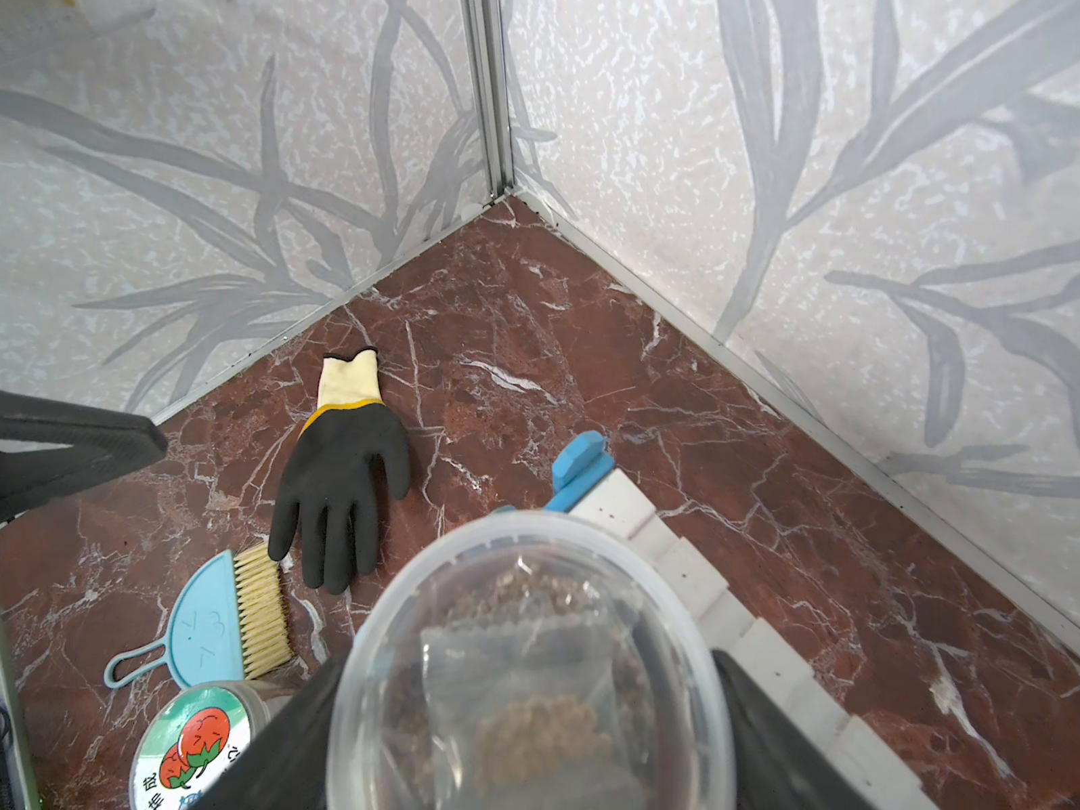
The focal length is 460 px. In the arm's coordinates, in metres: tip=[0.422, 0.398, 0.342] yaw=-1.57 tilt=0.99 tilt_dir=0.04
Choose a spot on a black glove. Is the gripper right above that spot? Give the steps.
Black glove: at (353, 430)
Where the gripper would land: (529, 667)
Error right in the picture ≈ -0.203 m
Error up in the picture ≈ 0.214 m
Picture right, in the arm's axes = (cos(yaw), sin(yaw)) = (cos(-1.57), sin(-1.57)) = (0.001, -1.000)
Picture up, in the arm's axes = (-sin(yaw), cos(yaw)) = (1.000, 0.001)
Move = error right * picture right + error up * picture up = -0.203 * (0.001, -1.000) + 0.214 * (1.000, 0.001) = (0.214, 0.203) m
Target = tip + move = (0.422, 0.398) + (0.214, 0.203) = (0.636, 0.601) m
Distance to move = sqrt(0.214^2 + 0.203^2) = 0.295 m
Lined up (within 0.02 m)? 0.295 >= 0.02, so no
